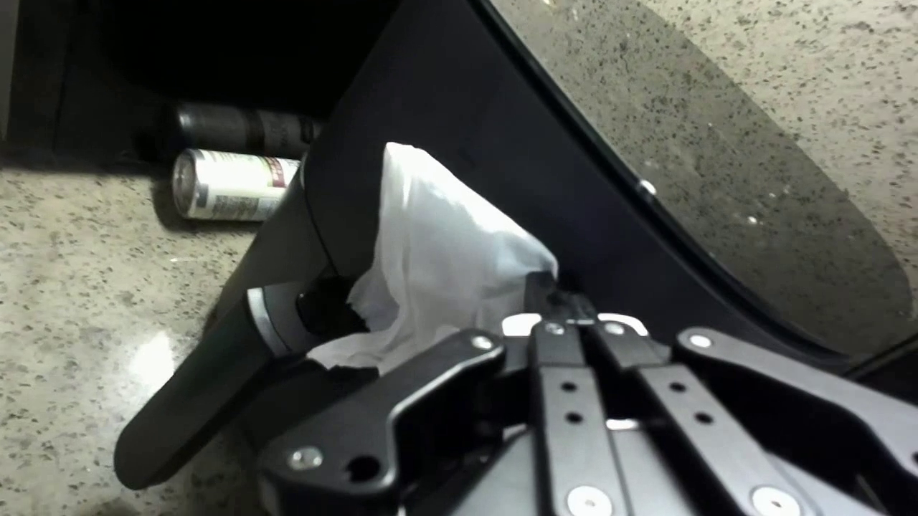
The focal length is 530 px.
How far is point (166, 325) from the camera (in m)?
0.349
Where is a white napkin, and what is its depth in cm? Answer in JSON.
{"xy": [441, 285], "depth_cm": 17.3}
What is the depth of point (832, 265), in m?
0.362
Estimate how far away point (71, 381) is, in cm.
29.7
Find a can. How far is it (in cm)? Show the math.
Position in the image: (227, 185)
Edge pixels: (230, 219), (237, 154)
Apparent span = √((237 - 230)² + (219 - 154)²) = 65 px
Actual span ≈ 5.1 cm
Depth = focal length · actual span / apparent span = 530 · 5.1 / 65 = 41.6 cm
